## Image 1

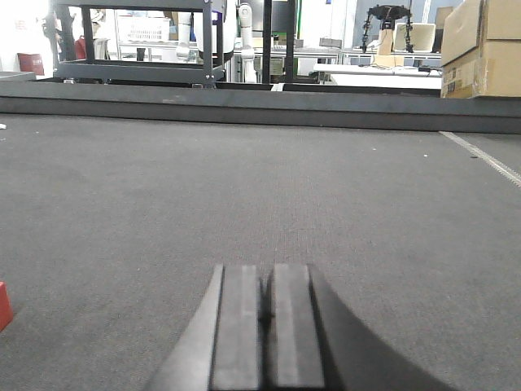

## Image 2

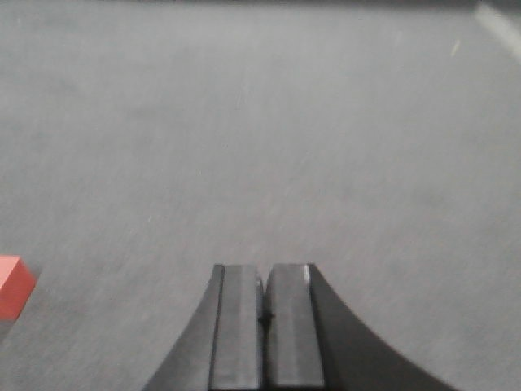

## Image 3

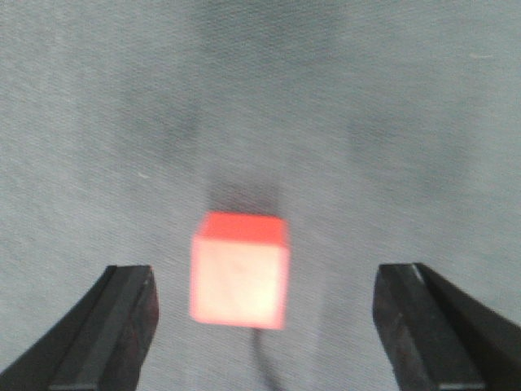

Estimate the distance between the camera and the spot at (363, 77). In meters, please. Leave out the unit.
0.166
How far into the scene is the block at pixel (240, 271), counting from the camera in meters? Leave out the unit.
0.146
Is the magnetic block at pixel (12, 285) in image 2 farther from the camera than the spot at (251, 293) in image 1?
Yep.
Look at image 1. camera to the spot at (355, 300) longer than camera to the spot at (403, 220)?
Nope.
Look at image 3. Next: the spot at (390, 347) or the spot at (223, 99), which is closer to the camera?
spot at (390, 347)
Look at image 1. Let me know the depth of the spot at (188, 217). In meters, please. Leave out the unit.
0.501
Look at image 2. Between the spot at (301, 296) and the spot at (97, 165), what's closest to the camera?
spot at (301, 296)
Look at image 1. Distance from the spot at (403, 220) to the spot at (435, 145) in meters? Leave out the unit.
0.396
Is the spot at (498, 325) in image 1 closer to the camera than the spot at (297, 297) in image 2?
Nope.
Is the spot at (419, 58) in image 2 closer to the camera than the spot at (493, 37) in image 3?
Nope.
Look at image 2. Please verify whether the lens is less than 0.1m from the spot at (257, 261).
Nope.
